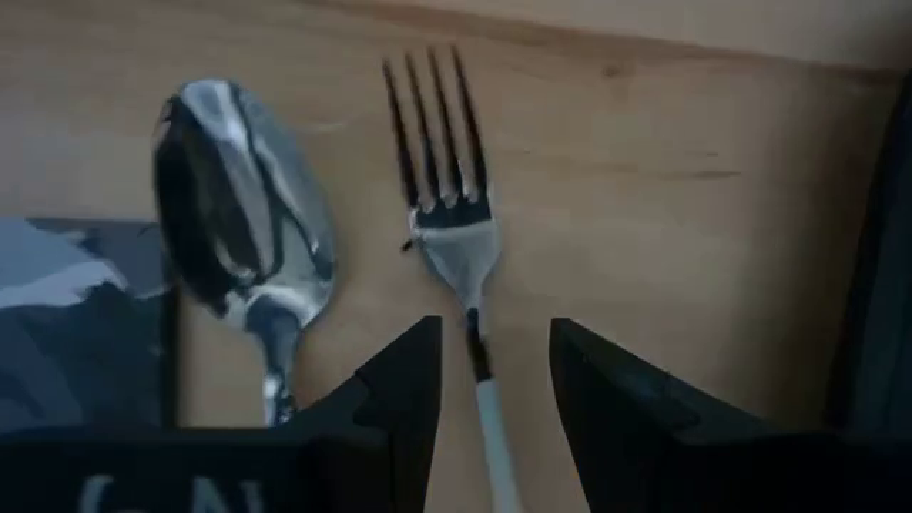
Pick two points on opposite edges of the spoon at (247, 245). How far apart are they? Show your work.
Physical size ≈ 3.8 cm
Endpoints: (185, 281), (324, 202)
Size in the image = √((324 - 185)² + (281 - 202)²) = 160 px
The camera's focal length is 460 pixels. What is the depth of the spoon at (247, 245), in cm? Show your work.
Distance = focal length · physical size / size in the image = 460 · 3.8 / 160 = 10.9 cm
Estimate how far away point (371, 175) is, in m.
0.114
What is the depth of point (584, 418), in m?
0.083
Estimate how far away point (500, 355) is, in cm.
11.6
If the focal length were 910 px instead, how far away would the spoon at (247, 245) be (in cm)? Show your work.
Distance = focal length · physical size / size in the image = 910 · 3.8 / 160 = 21.6 cm
